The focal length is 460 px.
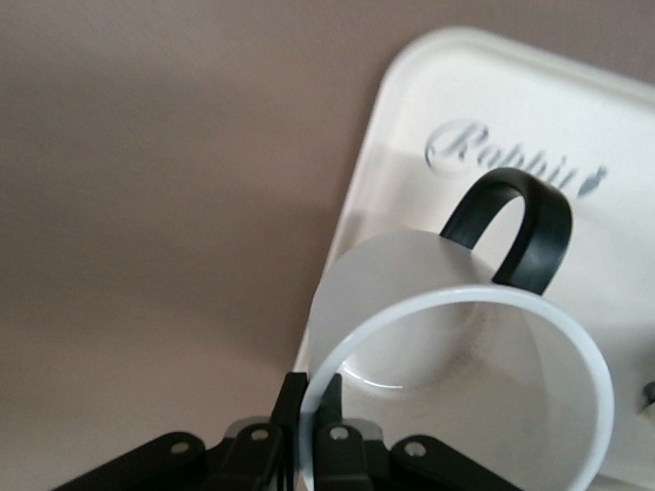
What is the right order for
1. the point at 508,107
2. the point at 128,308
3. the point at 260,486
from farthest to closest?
the point at 128,308
the point at 508,107
the point at 260,486

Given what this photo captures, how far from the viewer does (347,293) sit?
0.147 metres

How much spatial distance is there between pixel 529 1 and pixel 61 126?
233mm

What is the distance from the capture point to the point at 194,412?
27.8 centimetres

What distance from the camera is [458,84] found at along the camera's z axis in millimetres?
208

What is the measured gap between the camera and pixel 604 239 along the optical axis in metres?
0.224

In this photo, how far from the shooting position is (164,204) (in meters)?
0.242

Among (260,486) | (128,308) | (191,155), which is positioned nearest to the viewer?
(260,486)

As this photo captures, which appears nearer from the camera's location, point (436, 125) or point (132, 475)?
point (132, 475)

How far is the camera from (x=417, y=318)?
0.643 feet

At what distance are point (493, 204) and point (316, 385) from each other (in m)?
0.083

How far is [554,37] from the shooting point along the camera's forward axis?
0.202 meters

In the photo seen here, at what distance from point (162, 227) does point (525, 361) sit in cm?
18.7

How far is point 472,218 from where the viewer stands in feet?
0.523

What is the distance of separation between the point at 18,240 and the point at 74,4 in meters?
0.128

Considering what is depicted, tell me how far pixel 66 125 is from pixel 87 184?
31mm

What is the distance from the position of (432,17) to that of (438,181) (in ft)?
0.245

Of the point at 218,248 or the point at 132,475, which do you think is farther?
the point at 218,248

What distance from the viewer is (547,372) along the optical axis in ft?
0.511

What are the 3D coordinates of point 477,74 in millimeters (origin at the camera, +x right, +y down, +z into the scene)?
(68, -78, 206)

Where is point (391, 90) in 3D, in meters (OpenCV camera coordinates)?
(0.029, -0.071, 0.208)

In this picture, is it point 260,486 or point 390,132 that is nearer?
point 260,486

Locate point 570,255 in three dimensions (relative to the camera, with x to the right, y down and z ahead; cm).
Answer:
(12.4, 0.5, 22.8)
